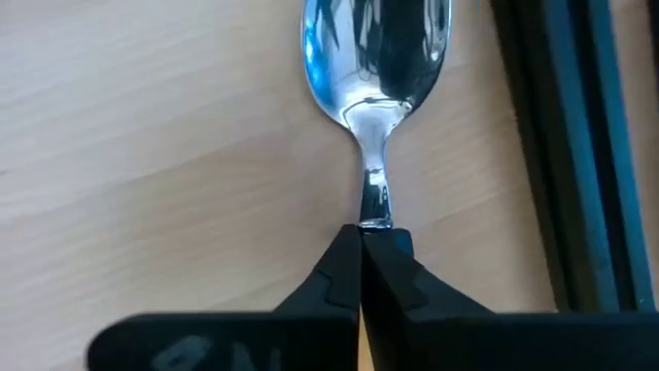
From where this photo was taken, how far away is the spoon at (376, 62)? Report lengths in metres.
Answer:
0.105 metres
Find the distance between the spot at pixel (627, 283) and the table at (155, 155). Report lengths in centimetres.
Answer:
16.6 centimetres
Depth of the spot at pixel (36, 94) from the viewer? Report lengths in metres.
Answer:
0.098 metres
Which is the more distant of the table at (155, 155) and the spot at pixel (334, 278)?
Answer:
The table at (155, 155)
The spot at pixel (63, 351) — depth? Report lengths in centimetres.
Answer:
10.9 centimetres
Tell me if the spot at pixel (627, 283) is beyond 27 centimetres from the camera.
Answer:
No
